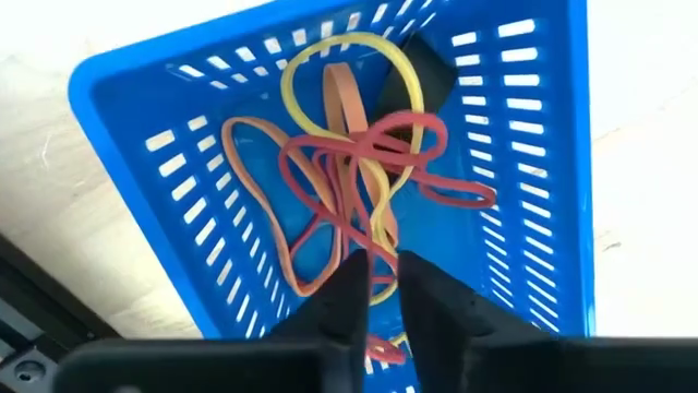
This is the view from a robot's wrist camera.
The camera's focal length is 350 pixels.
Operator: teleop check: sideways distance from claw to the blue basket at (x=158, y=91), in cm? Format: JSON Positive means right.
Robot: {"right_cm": -5.7}
